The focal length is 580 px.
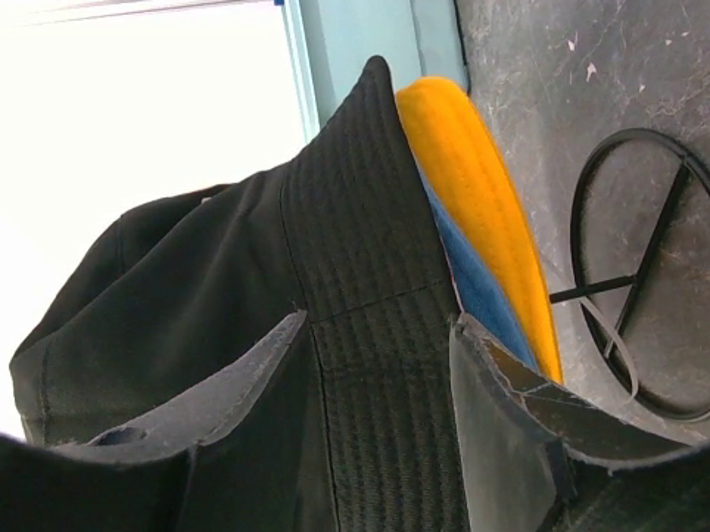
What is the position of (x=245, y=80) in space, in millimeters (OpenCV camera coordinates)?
(-175, -298, 930)

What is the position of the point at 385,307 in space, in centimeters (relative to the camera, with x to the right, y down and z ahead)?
(1.0, 1.3, 17.8)

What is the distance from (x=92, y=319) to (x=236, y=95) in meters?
0.794

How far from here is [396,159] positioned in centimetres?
18.0

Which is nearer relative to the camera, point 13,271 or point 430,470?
point 430,470

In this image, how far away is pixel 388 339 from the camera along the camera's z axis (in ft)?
0.590

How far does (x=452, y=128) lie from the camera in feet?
0.607

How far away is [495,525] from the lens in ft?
0.274

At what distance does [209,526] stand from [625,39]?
0.914ft

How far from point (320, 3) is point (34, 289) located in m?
0.707

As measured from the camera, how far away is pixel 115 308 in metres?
0.199

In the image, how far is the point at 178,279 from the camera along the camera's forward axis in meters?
0.206

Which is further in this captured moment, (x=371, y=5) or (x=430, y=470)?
(x=371, y=5)

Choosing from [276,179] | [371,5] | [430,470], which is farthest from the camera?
[371,5]

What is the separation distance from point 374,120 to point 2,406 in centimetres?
96.0

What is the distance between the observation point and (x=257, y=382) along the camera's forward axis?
9.7 cm

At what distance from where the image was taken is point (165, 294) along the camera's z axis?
204mm

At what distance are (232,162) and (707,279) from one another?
800 mm

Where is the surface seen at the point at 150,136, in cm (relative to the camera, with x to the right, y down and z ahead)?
(-32.1, -20.5, 92.4)

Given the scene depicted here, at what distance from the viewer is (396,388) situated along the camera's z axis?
0.594 ft

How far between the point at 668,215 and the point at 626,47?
0.268 feet

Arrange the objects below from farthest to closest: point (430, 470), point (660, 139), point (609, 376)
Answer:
point (609, 376), point (660, 139), point (430, 470)

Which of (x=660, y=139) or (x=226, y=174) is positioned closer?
(x=660, y=139)
